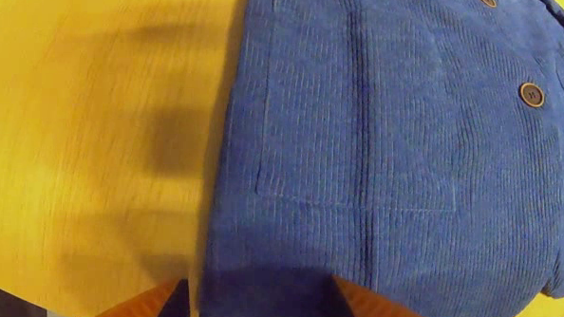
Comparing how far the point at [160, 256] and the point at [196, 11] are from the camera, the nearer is the point at [160, 256].
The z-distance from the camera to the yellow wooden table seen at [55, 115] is 15.9 centimetres.
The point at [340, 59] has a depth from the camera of 16.6 centimetres.
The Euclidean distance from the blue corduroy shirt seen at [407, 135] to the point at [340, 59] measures 6.1 centimetres.
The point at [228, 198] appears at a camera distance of 14.1 centimetres.
